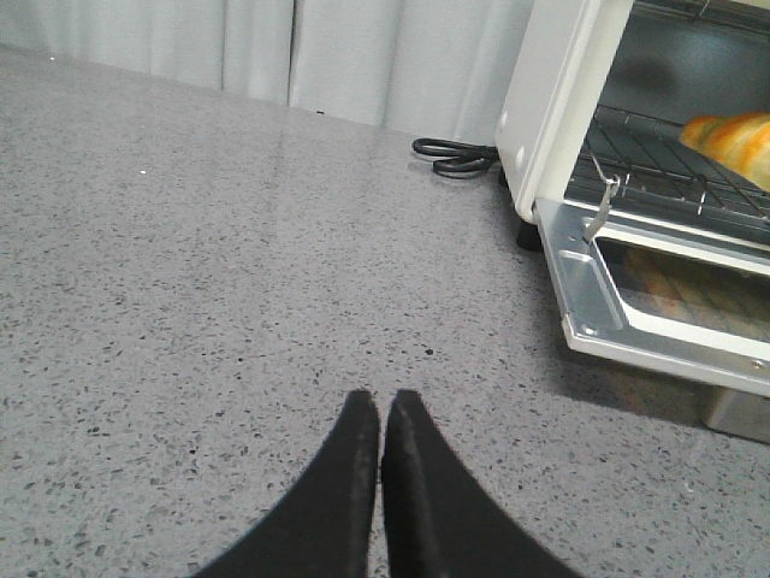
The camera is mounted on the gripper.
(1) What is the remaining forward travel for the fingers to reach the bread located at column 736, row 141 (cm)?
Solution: 28.6 cm
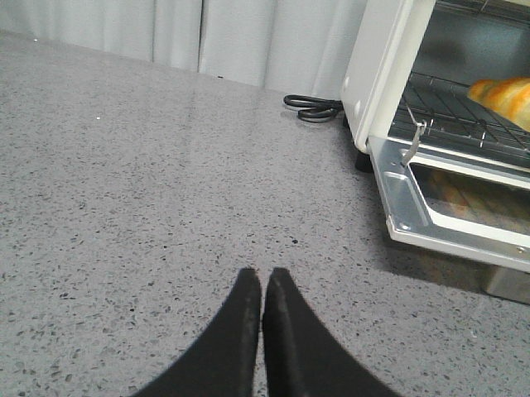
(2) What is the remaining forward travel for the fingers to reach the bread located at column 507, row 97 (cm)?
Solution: 28.6 cm
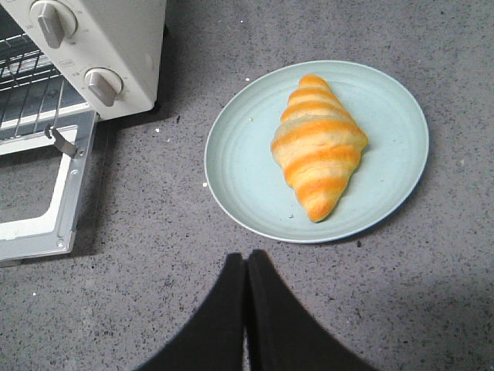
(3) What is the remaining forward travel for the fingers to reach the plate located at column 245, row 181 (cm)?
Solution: 24.8 cm
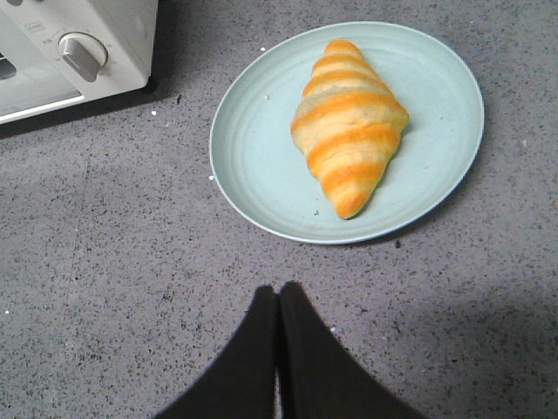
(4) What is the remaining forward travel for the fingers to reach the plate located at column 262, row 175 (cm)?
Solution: 22.9 cm
